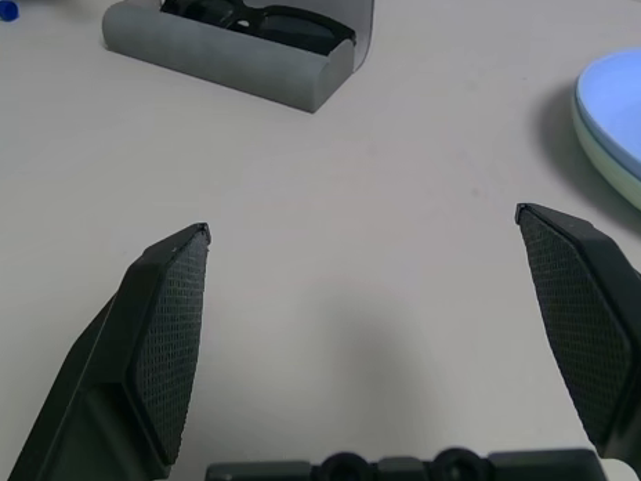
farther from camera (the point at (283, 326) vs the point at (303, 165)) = point at (303, 165)
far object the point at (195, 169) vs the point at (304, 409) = point at (195, 169)
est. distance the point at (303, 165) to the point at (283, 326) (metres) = 0.10
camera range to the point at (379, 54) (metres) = 0.38
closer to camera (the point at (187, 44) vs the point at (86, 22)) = point at (187, 44)
